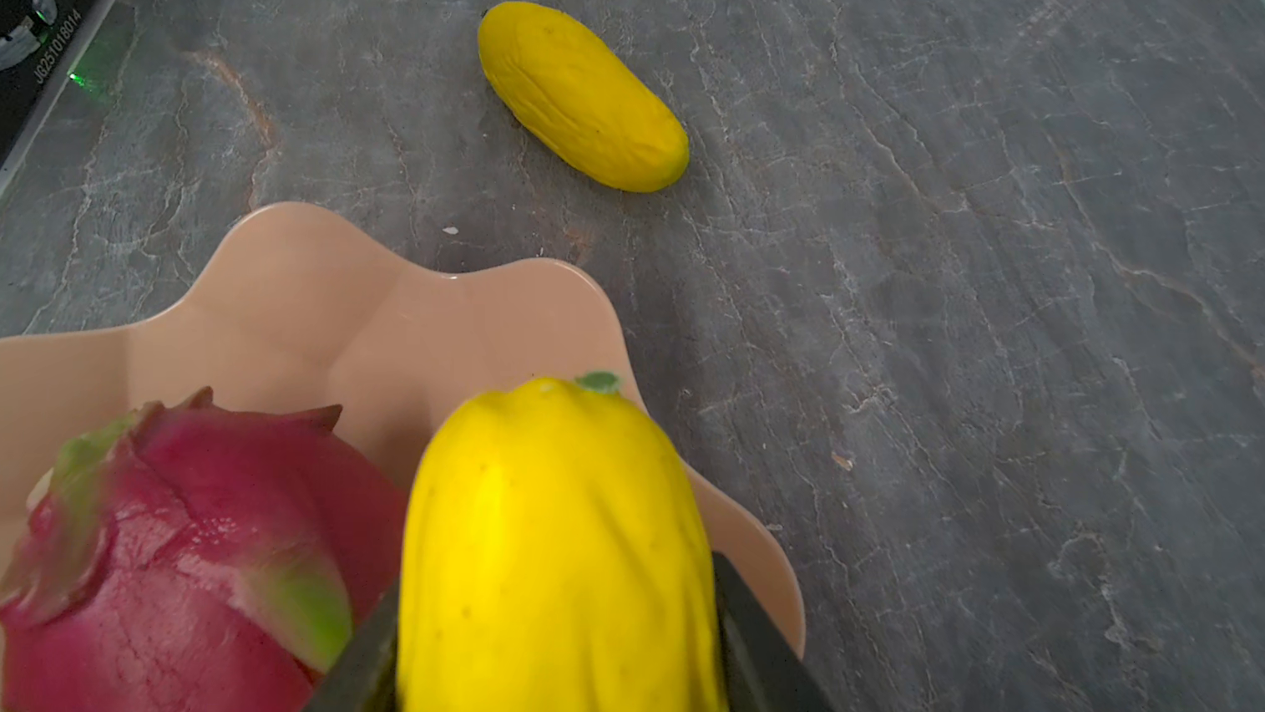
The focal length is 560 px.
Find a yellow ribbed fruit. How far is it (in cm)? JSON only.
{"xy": [560, 682], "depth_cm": 6.2}
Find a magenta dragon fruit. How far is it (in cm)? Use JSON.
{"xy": [209, 550], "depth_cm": 11.8}
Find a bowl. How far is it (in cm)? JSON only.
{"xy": [310, 320], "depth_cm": 19.2}
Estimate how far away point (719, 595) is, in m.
0.09
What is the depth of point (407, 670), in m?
0.07
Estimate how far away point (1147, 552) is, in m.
0.22
